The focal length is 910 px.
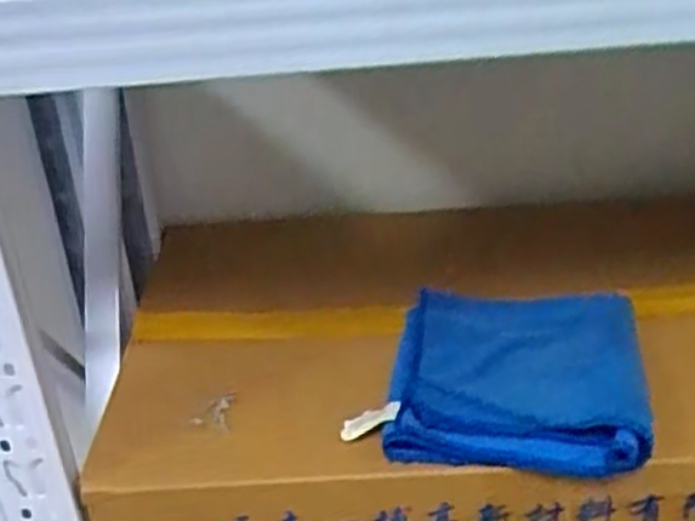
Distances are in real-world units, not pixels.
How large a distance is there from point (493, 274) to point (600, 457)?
0.489 m

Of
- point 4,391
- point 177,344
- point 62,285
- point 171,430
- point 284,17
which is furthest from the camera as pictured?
point 62,285

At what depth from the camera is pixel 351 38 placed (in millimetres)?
460

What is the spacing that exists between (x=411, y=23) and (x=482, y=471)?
11.80 inches

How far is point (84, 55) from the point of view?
461 mm

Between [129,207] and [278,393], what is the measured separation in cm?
28.0

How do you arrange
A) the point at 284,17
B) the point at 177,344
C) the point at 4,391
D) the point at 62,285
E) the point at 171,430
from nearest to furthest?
the point at 284,17 → the point at 4,391 → the point at 171,430 → the point at 177,344 → the point at 62,285

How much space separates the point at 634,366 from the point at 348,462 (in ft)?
0.679

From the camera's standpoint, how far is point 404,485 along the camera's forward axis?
60.0 cm

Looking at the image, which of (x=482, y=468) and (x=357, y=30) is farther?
(x=482, y=468)

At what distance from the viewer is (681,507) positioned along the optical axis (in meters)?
0.609

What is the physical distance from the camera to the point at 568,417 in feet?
1.956

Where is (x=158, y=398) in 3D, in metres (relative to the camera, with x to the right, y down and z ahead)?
(-0.145, 0.105, 0.688)

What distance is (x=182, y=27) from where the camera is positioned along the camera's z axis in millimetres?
461

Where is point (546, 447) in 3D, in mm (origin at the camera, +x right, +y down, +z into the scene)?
(127, 120, 586)

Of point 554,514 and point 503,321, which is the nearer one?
point 554,514

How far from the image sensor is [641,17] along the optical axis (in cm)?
46.3

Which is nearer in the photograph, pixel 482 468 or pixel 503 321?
pixel 482 468

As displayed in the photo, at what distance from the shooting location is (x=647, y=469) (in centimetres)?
59.6

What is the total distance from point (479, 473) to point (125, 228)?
47.6cm

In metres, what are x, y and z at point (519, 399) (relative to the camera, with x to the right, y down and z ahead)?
(0.118, 0.095, 0.628)

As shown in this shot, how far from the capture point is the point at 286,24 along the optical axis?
1.492ft

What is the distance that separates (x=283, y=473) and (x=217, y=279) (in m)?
0.410
